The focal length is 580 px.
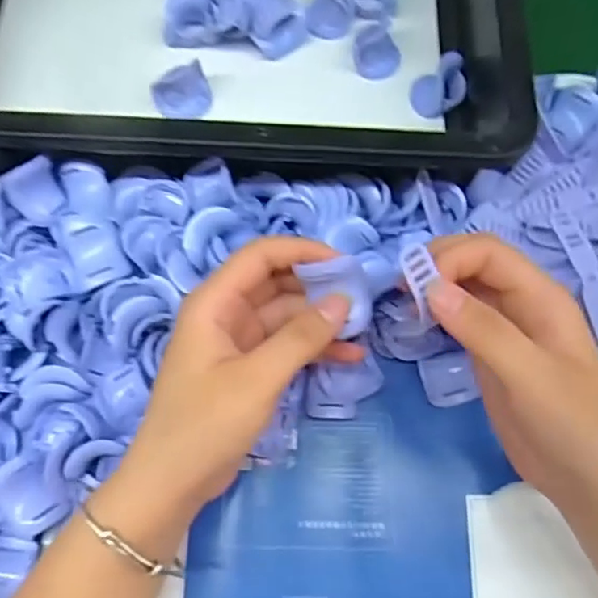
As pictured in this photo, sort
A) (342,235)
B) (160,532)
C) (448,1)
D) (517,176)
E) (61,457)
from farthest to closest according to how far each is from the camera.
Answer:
1. (448,1)
2. (517,176)
3. (342,235)
4. (61,457)
5. (160,532)

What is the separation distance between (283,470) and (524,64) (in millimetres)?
260

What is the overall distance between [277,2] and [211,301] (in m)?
0.25

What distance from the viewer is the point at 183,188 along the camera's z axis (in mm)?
336

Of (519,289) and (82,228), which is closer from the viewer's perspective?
(519,289)

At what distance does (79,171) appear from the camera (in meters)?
0.33

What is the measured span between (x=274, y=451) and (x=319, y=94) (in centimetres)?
24.9

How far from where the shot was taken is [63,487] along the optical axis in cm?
30.0

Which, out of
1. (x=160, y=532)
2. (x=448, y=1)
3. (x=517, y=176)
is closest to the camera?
(x=160, y=532)

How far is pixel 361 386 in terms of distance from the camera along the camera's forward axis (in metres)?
0.33

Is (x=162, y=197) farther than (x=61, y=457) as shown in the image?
Yes

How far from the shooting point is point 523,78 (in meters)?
0.32

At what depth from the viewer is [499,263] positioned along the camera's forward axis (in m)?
0.25

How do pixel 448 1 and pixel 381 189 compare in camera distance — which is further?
pixel 448 1

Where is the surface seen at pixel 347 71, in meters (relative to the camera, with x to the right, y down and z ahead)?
(0.034, -0.159, 0.410)

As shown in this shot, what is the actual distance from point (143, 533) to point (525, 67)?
0.30 metres

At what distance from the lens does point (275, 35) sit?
0.39 m

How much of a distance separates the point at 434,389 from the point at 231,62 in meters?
0.26

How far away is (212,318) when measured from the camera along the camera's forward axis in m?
0.25

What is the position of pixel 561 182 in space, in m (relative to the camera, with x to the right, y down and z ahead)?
(0.164, -0.073, 0.366)

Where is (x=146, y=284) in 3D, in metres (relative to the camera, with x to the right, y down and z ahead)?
(-0.083, -0.008, 0.320)

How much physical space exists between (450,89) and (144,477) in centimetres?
30.4

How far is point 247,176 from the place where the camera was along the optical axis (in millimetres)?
348
